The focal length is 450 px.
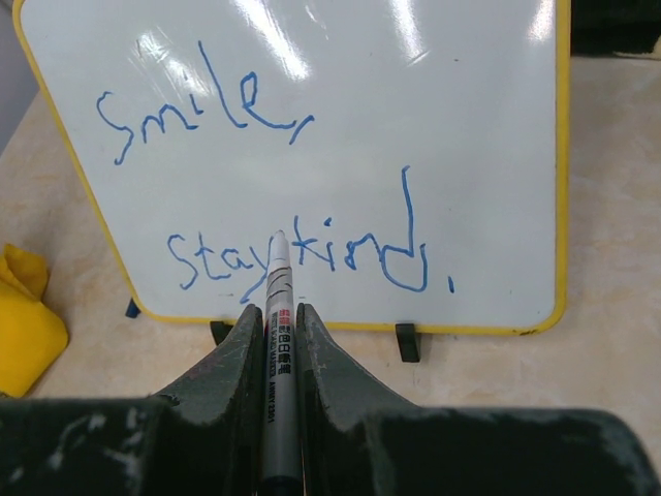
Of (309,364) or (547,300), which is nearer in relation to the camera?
(309,364)

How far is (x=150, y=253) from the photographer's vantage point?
37.3 cm

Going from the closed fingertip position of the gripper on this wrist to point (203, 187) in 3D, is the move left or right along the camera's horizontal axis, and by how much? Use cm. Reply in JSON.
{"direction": "left", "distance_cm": 7.8}

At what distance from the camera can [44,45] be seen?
0.30 metres

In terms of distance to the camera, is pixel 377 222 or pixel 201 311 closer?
pixel 377 222

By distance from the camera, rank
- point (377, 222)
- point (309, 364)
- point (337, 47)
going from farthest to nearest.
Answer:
point (377, 222) > point (337, 47) > point (309, 364)

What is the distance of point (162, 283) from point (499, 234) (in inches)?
10.83

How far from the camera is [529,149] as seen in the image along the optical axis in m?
0.24

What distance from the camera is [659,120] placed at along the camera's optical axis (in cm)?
36.2

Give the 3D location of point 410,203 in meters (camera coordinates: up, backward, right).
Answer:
(0.028, -0.280, 0.049)

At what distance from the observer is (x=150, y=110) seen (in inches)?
12.01

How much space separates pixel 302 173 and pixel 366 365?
16.0 cm

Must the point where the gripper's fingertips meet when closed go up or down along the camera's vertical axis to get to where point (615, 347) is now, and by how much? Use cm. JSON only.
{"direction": "down", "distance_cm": 4.4}

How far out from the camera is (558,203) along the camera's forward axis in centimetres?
25.3

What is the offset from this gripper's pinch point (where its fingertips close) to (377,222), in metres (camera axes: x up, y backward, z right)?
(0.038, -0.146, 0.045)

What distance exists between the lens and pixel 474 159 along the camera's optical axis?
257 mm

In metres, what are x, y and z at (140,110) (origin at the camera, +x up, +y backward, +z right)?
(0.098, -0.307, -0.135)

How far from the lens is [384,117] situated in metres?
0.26

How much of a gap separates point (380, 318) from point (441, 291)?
0.165ft

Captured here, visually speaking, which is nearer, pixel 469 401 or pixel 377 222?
pixel 377 222

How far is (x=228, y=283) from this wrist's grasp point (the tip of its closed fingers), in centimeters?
22.3

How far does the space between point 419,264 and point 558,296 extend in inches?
3.26

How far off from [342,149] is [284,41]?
2.78 inches

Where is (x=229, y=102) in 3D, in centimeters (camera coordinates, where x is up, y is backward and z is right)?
(9.4, -28.5, -6.6)

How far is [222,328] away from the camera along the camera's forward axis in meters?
0.38

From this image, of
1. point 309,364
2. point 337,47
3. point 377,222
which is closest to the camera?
point 309,364

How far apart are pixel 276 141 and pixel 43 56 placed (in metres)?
0.19
